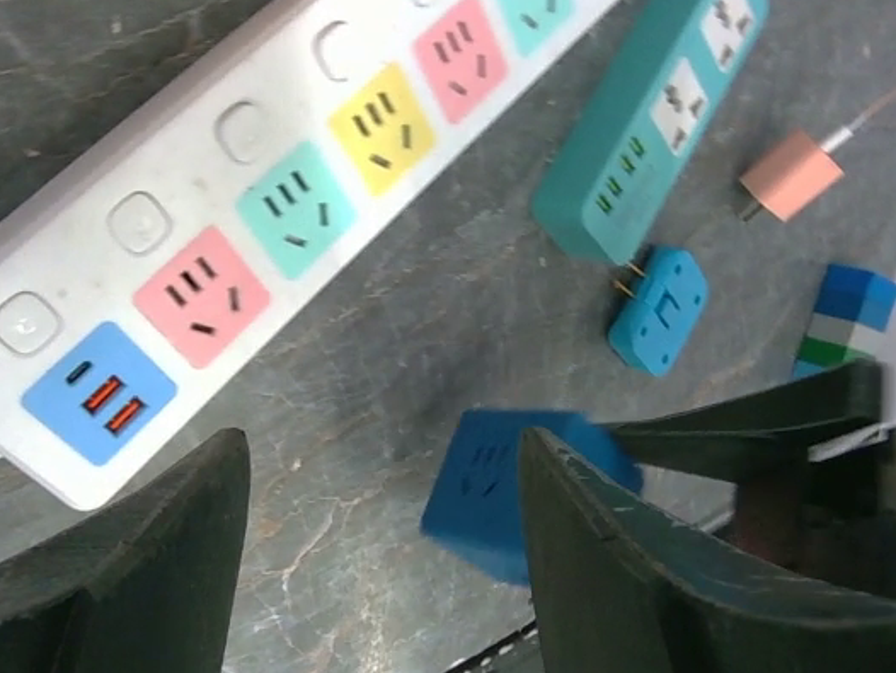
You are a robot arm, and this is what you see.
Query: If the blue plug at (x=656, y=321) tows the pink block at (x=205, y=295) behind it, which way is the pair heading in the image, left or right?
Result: Right
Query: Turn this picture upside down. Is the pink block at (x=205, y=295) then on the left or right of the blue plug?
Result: Right
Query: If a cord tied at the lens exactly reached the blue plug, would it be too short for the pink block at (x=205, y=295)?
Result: No
